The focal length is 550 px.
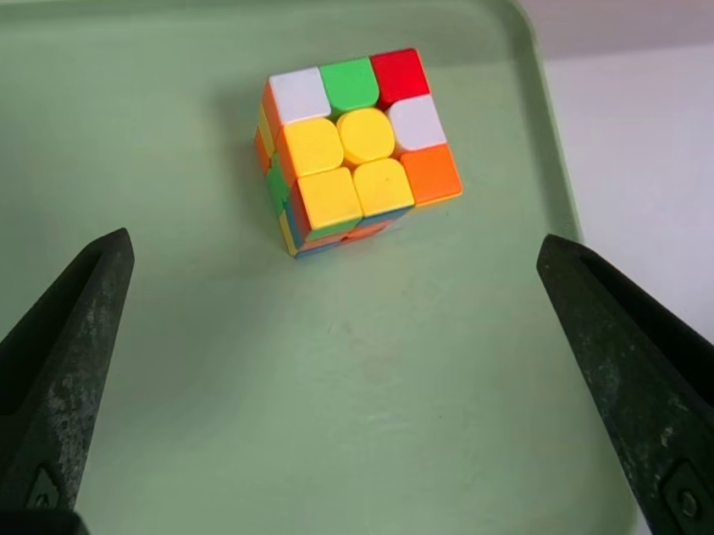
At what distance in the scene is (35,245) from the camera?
0.20 meters

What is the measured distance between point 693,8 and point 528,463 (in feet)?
0.83

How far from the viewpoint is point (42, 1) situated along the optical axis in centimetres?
21.1

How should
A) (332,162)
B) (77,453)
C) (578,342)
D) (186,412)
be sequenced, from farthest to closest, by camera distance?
(186,412) > (332,162) > (578,342) > (77,453)

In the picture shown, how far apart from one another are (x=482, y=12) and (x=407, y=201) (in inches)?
5.46

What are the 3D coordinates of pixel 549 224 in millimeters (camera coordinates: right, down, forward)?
(88, -20, 264)

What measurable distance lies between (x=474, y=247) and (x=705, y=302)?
0.394ft

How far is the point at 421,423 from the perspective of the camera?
235 millimetres

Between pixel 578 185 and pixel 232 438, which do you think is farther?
pixel 578 185

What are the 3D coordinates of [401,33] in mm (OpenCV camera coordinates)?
(20, -110, 260)

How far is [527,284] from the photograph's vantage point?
0.26 metres

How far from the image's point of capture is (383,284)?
0.24 metres

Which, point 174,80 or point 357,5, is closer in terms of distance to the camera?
point 174,80

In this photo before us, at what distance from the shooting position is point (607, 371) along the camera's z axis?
0.10m

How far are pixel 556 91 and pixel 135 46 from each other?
0.657ft

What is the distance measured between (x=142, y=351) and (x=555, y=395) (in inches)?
7.02

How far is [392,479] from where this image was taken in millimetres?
228

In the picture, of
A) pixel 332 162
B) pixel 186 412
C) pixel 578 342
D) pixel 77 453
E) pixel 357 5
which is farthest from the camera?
pixel 357 5

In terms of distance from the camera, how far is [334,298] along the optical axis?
0.23m

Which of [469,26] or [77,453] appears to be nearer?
[77,453]

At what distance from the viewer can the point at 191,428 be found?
0.21 meters

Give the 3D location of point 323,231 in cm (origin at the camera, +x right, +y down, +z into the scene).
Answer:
(-1.2, -1.2, 18.7)

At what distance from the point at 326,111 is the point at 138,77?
0.10 meters
